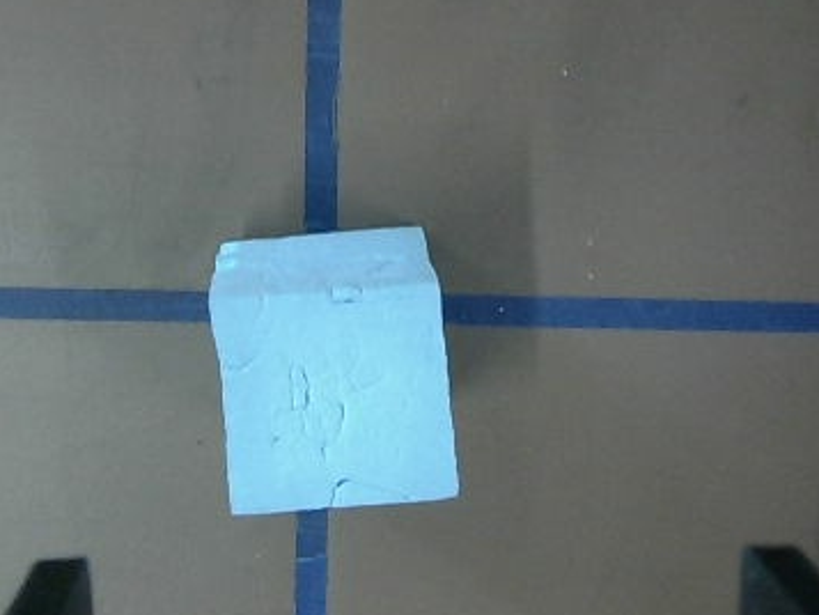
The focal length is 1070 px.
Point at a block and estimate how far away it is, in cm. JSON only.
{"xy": [329, 322], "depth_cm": 26.4}
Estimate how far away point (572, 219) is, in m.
0.32
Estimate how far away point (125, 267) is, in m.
0.32
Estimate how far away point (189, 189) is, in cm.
31.6
